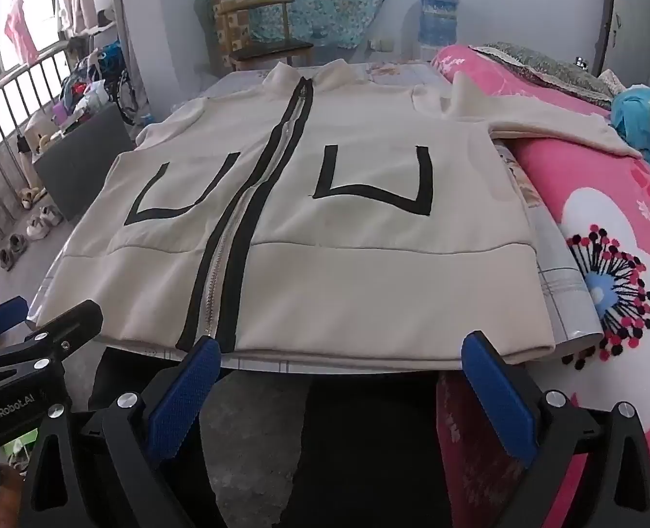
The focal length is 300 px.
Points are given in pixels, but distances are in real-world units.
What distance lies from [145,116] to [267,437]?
6.177ft

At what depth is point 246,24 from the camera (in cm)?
146.4

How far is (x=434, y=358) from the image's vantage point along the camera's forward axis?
0.588ft

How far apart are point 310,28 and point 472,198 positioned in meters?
2.033

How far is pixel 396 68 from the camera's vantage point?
59.9 centimetres

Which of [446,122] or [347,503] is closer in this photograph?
[347,503]

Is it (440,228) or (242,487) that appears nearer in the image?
(440,228)

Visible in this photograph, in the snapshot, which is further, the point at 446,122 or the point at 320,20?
the point at 320,20

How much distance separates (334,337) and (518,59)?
32.52 inches

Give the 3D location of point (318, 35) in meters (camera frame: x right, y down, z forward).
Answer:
(-0.064, -1.550, 1.588)

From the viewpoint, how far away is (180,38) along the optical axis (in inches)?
50.80

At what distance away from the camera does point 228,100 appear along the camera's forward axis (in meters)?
0.474

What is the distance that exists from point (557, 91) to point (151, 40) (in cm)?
197.9

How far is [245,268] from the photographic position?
22.5cm

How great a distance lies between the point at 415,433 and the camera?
21.7cm

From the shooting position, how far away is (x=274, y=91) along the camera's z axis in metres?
0.448

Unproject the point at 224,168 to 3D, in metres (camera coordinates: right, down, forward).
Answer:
(-0.117, -0.109, 0.320)
